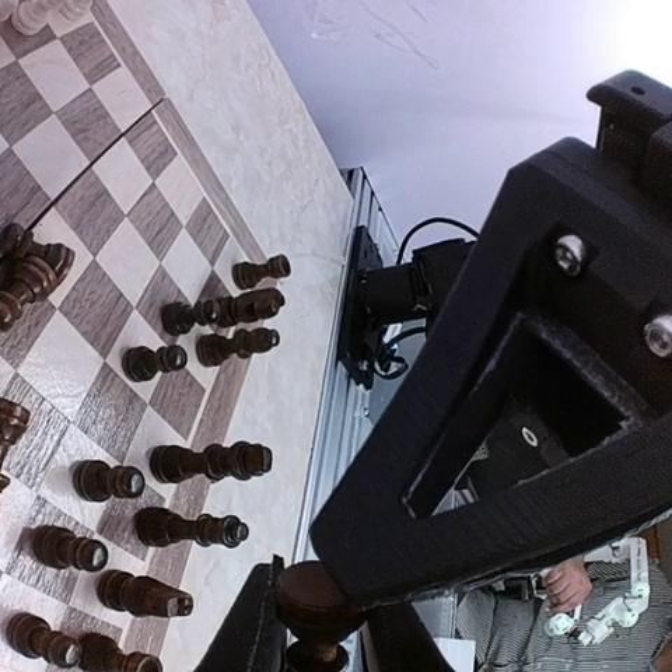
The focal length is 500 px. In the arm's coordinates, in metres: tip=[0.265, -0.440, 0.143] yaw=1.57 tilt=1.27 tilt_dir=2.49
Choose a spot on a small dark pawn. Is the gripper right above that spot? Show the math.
Small dark pawn: at (59, 549)
Spot straight below the gripper: (68, 556)
Offset right in the picture ~ 0.002 m
Offset up in the picture ~ 0.001 m
Picture right, in the arm's axes = (cos(yaw), sin(yaw)) = (cos(1.57), sin(1.57)) = (0.001, 1.000)
Picture up, in the arm's axes = (-sin(yaw), cos(yaw)) = (-1.000, 0.001)
Move = offset right * picture right + offset up * picture up = 0.002 * (0.001, 1.000) + 0.001 * (-1.000, 0.001) = (-0.001, 0.002) m
Target = tip + move = (0.265, -0.440) + (-0.001, 0.002) = (0.264, -0.438) m
Distance to move = sqrt((-0.001)**2 + 0.002**2) = 0.002 m
Lined up (within 0.02 m)? 0.002 < 0.02, so yes
